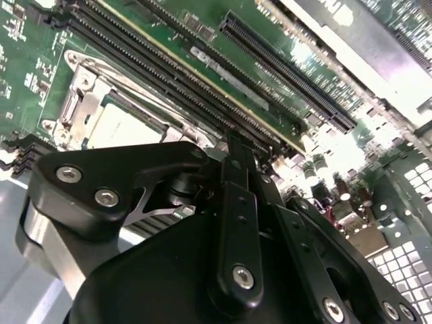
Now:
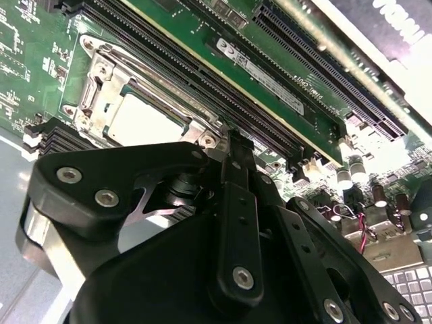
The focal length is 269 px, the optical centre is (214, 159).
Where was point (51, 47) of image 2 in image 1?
[35, 63]
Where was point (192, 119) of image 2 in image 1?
[169, 126]
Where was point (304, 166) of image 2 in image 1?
[273, 163]
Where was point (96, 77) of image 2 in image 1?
[78, 90]
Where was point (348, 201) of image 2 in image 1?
[317, 197]
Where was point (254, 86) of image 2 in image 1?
[224, 84]
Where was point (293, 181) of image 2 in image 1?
hidden
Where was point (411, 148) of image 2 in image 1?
[363, 142]
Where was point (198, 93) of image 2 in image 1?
[175, 100]
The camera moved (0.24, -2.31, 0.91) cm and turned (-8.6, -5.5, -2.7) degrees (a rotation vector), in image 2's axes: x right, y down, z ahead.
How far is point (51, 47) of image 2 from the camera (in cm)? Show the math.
Same point in image 1: (35, 63)
Lens distortion: small
With the camera's turn undone = (35, 63) rotated by (8.6, 5.5, 2.7) degrees = (65, 14)
Disparity in y = 14 − 47 = -33 px
Pixels from centre = 14 − 159 = -145 px
Depth = (focal length × move down − pixels from centre × move ahead) ÷ disparity = (269 × (-2.31) − (-145) × 0.91) ÷ (-33) = (-621.39 − (-131.95)) ÷ (-33) = -489.44 ÷ (-33) = 14.8 cm
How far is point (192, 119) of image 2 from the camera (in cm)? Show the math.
Same point in image 1: (169, 126)
Lens distortion: small
With the camera's turn undone = (169, 126) rotated by (8.6, 5.5, 2.7) degrees = (197, 83)
Disparity in y = 83 − 119 = -36 px
Pixels from centre = 83 − 159 = -76 px
Depth = (focal length × move down − pixels from centre × move ahead) ÷ disparity = (269 × (-2.31) − (-76) × 0.91) ÷ (-36) = (-621.39 − (-69.16)) ÷ (-36) = -552.23 ÷ (-36) = 15.3 cm
